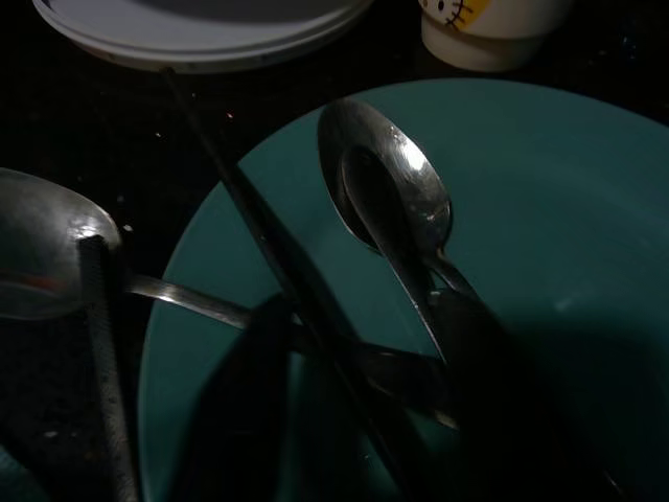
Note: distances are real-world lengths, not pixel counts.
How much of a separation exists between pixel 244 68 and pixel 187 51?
26 mm

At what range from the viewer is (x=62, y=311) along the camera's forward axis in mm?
137

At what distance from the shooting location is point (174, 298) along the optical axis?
11.4cm

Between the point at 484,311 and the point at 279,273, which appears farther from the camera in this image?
the point at 279,273

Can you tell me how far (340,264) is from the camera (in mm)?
132

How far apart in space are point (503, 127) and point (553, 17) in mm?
61

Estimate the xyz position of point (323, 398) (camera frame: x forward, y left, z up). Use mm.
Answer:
(111, 3, -40)

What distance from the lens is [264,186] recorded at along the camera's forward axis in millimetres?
139

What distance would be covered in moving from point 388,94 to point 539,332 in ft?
0.309

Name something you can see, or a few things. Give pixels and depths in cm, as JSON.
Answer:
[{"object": "spoon", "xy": [388, 178], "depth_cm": 13.9}]

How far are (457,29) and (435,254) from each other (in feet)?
0.388

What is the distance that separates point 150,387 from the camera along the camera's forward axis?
0.110 metres

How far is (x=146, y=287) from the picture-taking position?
117 mm

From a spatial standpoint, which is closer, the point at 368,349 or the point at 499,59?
the point at 368,349

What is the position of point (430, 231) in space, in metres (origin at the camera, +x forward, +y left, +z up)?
(0.132, -0.029, 0.005)

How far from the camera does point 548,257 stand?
0.438 feet

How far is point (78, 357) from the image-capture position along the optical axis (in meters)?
0.131

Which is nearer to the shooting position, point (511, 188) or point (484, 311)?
point (484, 311)
